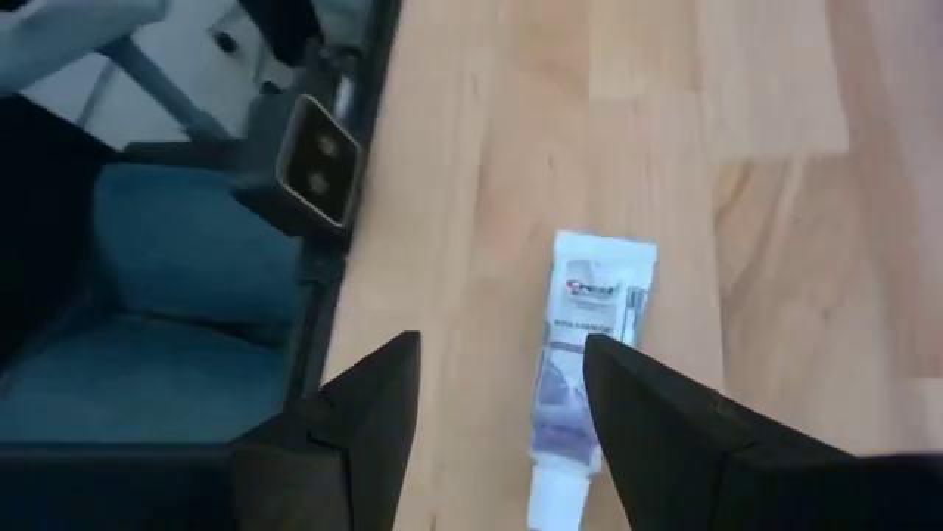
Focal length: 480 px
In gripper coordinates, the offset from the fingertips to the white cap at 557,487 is 0.6 inches right, 2.1 inches down and 0.5 inches forward.
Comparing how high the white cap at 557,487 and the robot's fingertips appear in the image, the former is lower.
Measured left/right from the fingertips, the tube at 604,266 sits 1.5 inches right.
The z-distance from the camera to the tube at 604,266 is 6.8 inches.
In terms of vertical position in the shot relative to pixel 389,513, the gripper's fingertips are further up.
